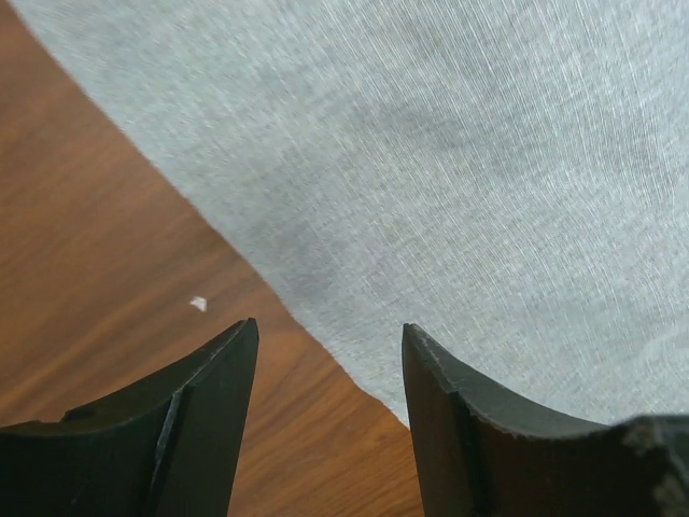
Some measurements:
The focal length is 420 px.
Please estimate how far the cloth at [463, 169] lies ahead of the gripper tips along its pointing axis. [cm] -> Measured along the approach axis, the fingertips are short of the cloth at [463, 169] by 8.6 cm.
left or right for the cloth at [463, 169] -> With the gripper as reference, the cloth at [463, 169] sits to the right.
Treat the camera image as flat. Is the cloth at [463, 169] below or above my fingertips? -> The cloth at [463, 169] appears above the fingertips in the camera image.
